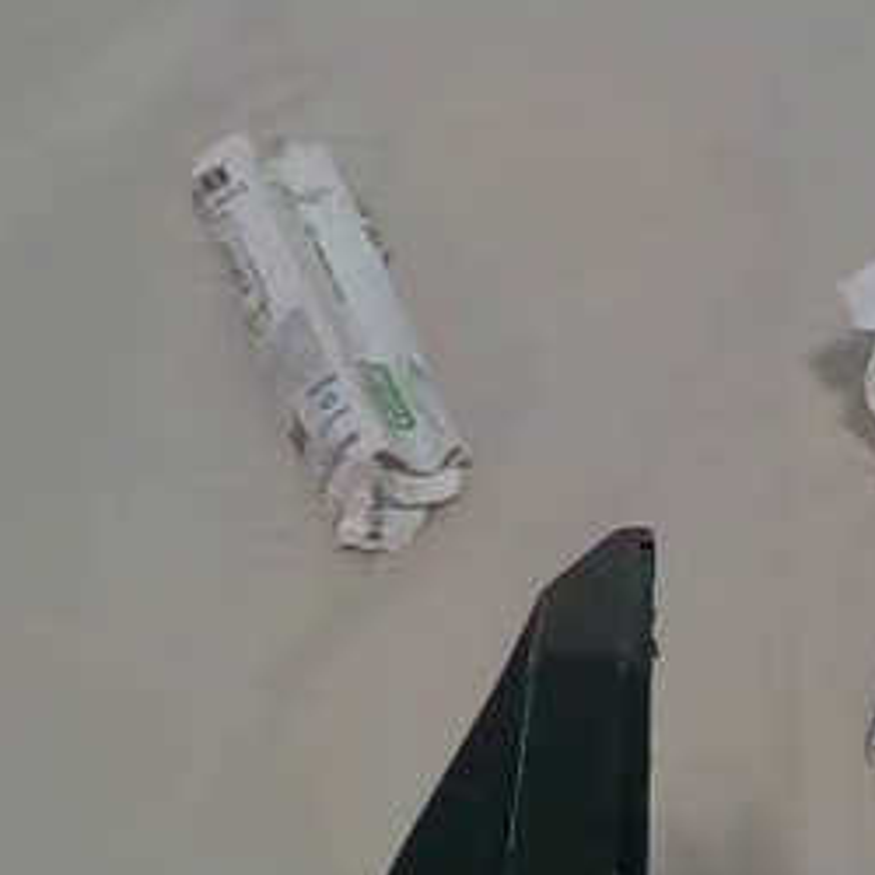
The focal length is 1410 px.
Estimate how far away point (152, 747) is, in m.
0.307
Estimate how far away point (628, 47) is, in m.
0.418
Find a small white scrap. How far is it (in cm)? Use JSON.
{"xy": [334, 337], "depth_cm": 35.2}
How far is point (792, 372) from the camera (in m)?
0.333
